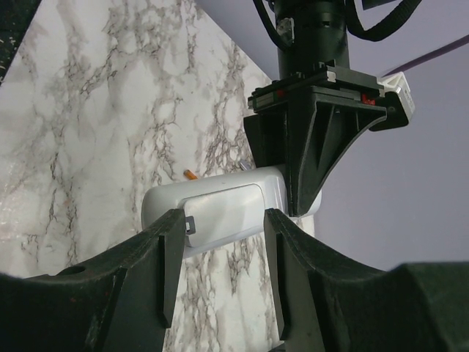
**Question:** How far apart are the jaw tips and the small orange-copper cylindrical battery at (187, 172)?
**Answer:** The distance separating the small orange-copper cylindrical battery at (187, 172) from the fingertips is 314 mm.

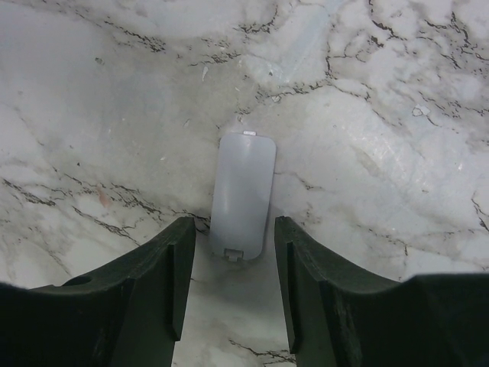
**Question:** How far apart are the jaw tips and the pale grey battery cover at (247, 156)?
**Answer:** The distance separating the pale grey battery cover at (247, 156) from the fingertips is 34 mm.

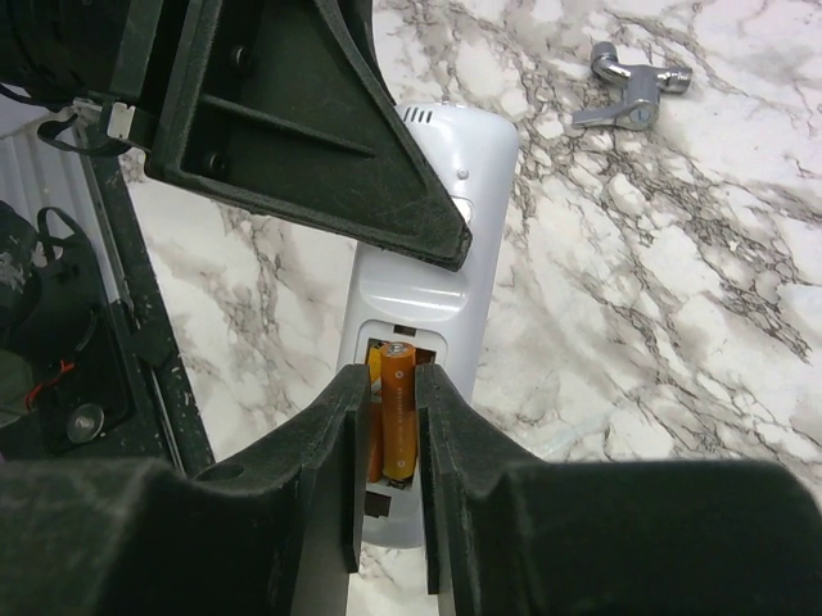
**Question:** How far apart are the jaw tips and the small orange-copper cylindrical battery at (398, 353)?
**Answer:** The distance separating the small orange-copper cylindrical battery at (398, 353) from the fingertips is 7 mm.

